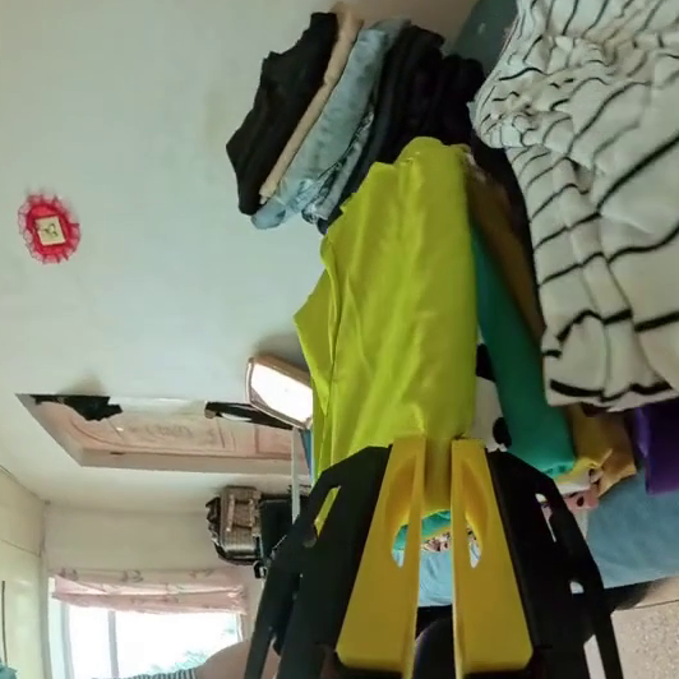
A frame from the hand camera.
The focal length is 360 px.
> Please compare point [520, 663] and point [146, 536] and say which is nearer to the camera. Reply in plain English.
It's point [520, 663].
> Please compare point [197, 272] and point [151, 507] and say which is nearer to the camera. Reply in plain English.
It's point [197, 272].
> Please compare point [638, 558] and point [120, 444] and say which is nearer to the camera. Reply in plain English.
It's point [638, 558].
> What is the direct line distance between point [520, 663] and point [146, 536]? No need to be exact. Reply in plain English.
Best guess: 15 ft.
> For this image, determine the depth of point [162, 590]. No need to be exact. Reply in plain English.
I'd say 10 ft.
> Estimate how far point [197, 272] lies from point [151, 507] in the physical scene. No need to be exact. Reply in plain English.
My estimate is 11 ft.
